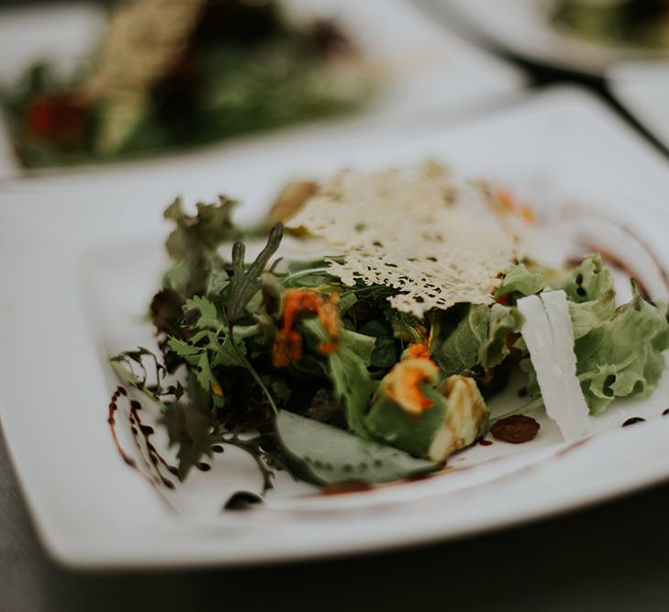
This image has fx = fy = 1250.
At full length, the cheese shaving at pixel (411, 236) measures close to 9 cm.
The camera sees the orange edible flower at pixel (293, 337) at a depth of 46 cm.
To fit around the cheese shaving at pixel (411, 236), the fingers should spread 6 cm.
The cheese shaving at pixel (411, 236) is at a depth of 51 cm.
